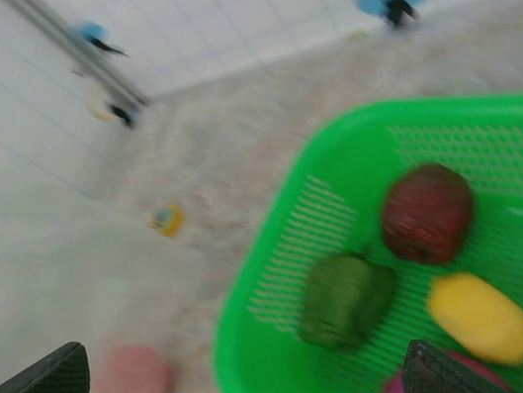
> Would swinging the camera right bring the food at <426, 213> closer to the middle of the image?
Yes.
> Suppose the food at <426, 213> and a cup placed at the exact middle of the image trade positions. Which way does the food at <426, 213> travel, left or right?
Left.
